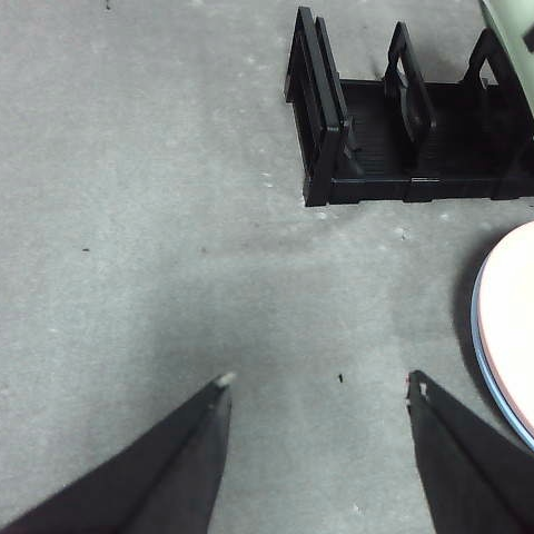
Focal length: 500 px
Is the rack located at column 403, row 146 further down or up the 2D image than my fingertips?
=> Up.
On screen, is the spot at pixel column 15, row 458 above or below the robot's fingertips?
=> Below.
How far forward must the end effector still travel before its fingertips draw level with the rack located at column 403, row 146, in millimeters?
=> About 308 mm.
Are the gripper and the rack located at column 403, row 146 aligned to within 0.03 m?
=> No.
